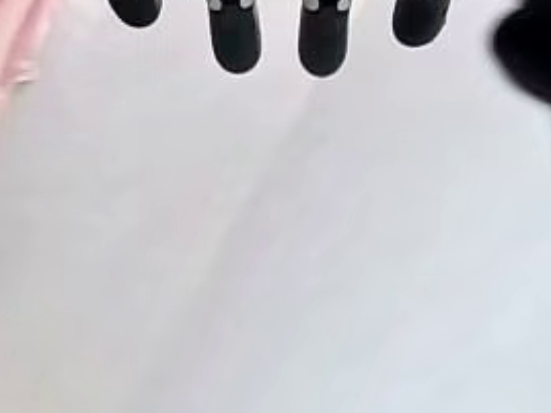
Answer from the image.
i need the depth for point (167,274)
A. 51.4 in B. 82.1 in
A
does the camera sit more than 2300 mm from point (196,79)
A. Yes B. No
B
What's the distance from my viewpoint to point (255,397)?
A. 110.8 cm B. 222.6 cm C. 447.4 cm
A
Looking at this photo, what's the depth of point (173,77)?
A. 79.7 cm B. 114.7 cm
B
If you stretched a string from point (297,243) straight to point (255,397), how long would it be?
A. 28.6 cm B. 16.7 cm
A
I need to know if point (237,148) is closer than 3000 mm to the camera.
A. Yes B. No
A
